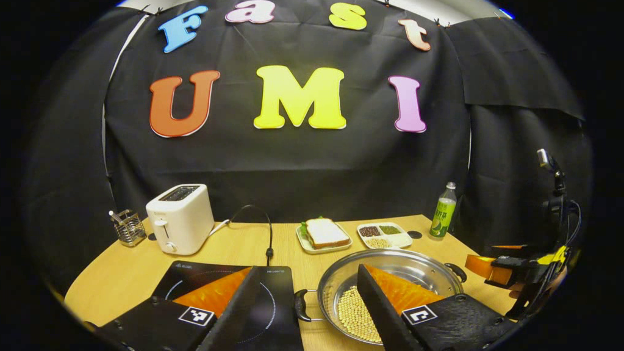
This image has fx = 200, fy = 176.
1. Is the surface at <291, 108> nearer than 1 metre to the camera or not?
Yes
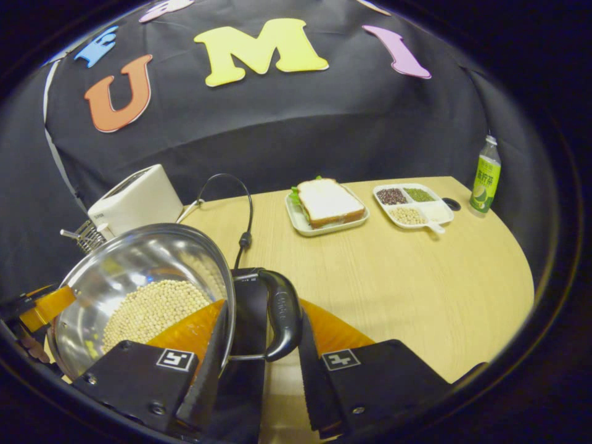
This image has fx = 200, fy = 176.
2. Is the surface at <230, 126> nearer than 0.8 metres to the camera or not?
Yes
